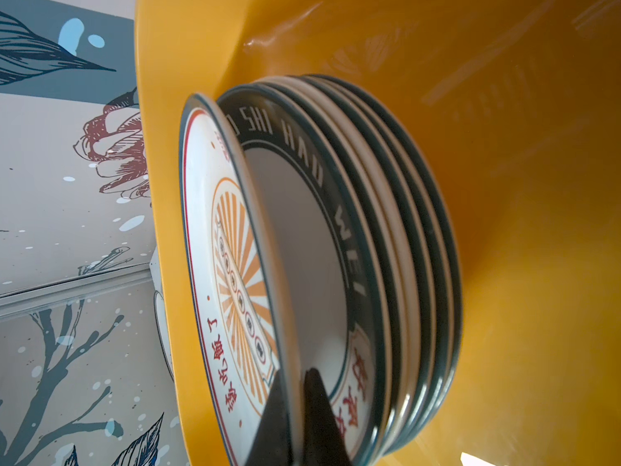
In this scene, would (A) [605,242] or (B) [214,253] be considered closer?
(A) [605,242]

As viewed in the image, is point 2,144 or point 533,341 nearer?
point 533,341

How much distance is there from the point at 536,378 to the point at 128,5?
0.953 ft

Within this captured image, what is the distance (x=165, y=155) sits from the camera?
186 mm

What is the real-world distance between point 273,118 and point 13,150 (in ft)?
1.040

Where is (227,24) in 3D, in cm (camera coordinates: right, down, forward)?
(-4.9, -11.4, 15.6)

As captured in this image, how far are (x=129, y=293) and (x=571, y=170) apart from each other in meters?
0.818

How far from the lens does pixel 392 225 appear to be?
7.9cm

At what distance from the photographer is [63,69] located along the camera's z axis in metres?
0.203

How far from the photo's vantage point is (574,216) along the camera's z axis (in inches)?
3.37

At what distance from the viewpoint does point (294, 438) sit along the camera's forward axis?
0.067 m

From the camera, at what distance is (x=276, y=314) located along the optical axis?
67 mm

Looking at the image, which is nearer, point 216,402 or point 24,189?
point 216,402

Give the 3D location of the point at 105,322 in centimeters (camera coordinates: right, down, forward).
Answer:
(-48.7, 19.7, 64.0)

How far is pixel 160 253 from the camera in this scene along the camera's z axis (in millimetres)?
209

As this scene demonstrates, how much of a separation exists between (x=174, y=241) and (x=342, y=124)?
17.1 cm

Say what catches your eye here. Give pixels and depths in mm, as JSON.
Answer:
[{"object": "sunburst plate", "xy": [219, 280], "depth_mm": 188}, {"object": "yellow plastic bin", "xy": [546, 236], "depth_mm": 92}, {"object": "green-rimmed plate", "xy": [357, 254], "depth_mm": 79}]

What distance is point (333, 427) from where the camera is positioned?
70 millimetres
